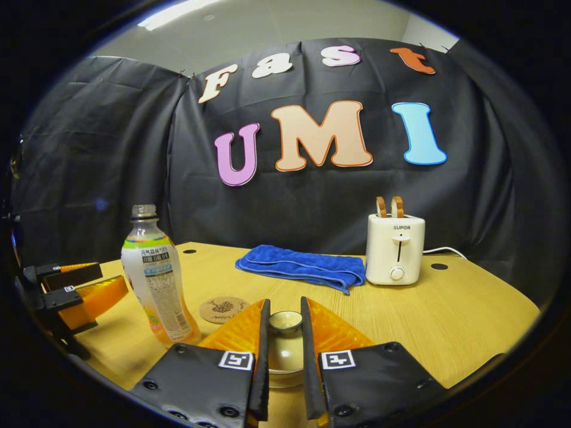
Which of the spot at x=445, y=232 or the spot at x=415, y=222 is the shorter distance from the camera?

Looks like the spot at x=415, y=222.

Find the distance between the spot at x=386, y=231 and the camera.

I'd say 14 inches.

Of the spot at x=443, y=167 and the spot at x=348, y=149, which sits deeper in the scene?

The spot at x=348, y=149 is deeper.

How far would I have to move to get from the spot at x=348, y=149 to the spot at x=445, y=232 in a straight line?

19 inches or so.

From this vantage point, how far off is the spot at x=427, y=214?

That's 20 inches.

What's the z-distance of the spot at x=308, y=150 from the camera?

About 28 inches from the camera.

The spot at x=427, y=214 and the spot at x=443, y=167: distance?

The distance is about 8 inches.

